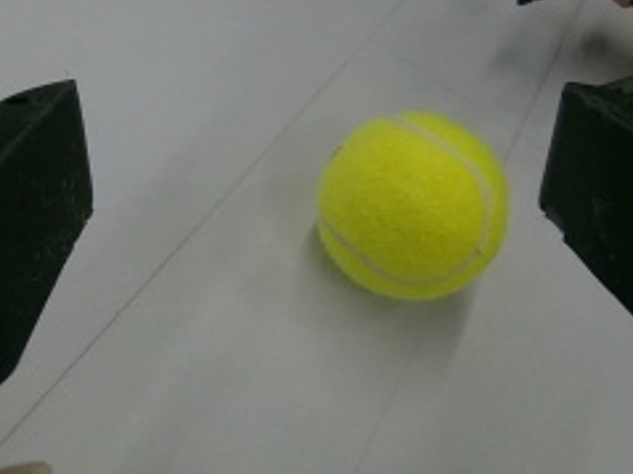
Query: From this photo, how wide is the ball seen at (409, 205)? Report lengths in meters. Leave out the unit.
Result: 0.063
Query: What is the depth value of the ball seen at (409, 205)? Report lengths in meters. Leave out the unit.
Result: 0.177
